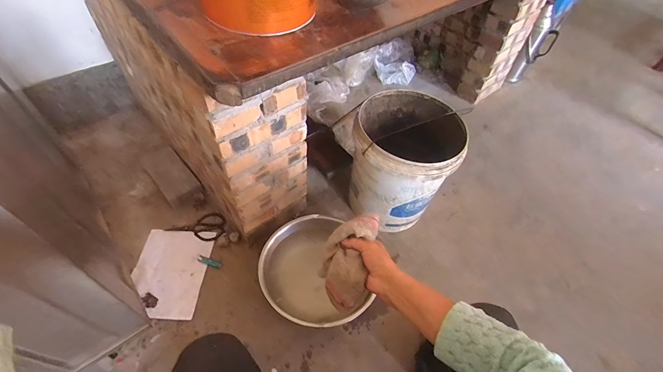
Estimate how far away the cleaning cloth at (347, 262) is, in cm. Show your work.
Edges: (360, 215), (343, 313)
Real span ≈ 16.6 cm
Apparent span = √((360 − 343)² + (313 − 215)²) = 99 px
Focal length ≈ 330 px
Depth = focal length × real span ÷ apparent span = 330 × 16.6 ÷ 99 = 55.3 cm
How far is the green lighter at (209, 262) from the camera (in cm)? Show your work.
Edges: (198, 257), (221, 267)
Real span ≈ 7.3 cm
Apparent span = √((221 − 198)² + (267 − 257)²) = 25 px
Depth = focal length × real span ÷ apparent span = 330 × 7.3 ÷ 25 = 96.4 cm
